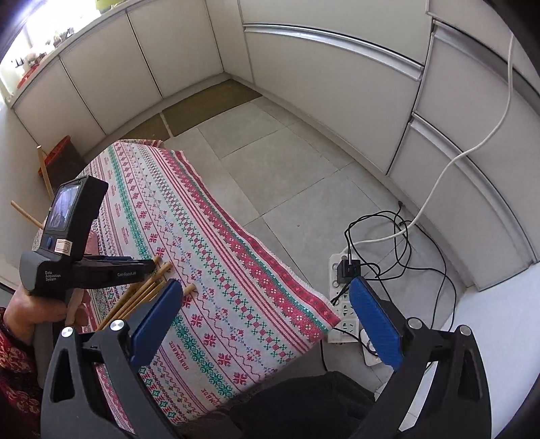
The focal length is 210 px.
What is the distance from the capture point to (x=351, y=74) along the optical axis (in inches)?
14.98

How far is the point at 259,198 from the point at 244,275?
0.403 meters

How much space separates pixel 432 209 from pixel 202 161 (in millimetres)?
758

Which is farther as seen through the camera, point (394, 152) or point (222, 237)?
point (394, 152)

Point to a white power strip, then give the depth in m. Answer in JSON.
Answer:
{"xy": [341, 304], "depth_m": 0.418}

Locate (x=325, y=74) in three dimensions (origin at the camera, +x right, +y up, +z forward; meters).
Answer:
(0.164, 0.414, 0.457)

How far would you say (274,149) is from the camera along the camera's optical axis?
0.715 meters

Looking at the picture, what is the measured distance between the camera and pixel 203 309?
0.226 m

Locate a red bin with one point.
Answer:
(64, 152)

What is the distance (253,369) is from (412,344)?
0.192 meters

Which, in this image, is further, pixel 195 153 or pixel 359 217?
pixel 195 153

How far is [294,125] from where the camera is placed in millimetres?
773

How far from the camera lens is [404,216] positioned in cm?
52.2

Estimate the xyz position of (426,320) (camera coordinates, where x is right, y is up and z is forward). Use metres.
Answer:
(0.415, -0.252, 0.377)

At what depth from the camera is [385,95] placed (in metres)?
0.341

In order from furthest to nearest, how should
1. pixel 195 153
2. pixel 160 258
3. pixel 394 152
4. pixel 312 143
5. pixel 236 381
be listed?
pixel 195 153 > pixel 312 143 > pixel 394 152 > pixel 160 258 > pixel 236 381

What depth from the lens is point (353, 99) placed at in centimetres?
43.8

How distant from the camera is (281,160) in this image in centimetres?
68.4

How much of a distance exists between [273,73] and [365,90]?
0.436 metres
